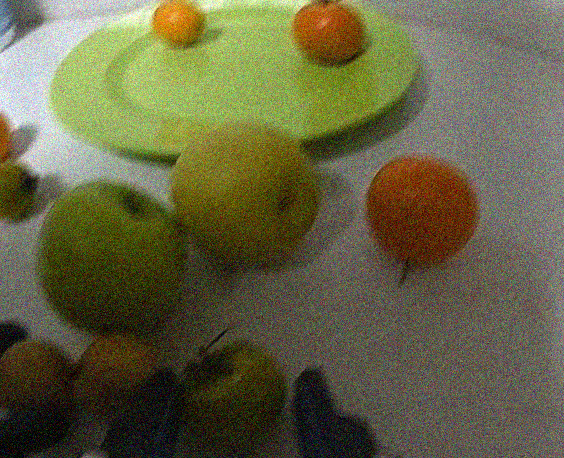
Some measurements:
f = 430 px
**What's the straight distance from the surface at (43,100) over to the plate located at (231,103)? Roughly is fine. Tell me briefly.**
Looks like 14 centimeters.

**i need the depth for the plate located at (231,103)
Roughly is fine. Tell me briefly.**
Close to 22 centimeters.

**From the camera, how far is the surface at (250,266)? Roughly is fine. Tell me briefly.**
16 centimeters from the camera.

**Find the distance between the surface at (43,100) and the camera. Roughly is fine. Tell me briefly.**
25 centimeters, roughly.

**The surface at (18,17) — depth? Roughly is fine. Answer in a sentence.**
It's about 37 centimeters away.

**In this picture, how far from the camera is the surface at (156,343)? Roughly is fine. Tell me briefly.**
About 14 centimeters.

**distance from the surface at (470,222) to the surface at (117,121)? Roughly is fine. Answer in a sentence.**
It comes to 17 centimeters.

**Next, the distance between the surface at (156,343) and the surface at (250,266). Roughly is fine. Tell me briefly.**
About 4 centimeters, straight-line.

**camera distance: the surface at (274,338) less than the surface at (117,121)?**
yes

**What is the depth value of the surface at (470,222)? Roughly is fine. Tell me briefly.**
Looks like 13 centimeters.

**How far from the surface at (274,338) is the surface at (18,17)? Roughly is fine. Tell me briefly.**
Close to 45 centimeters.

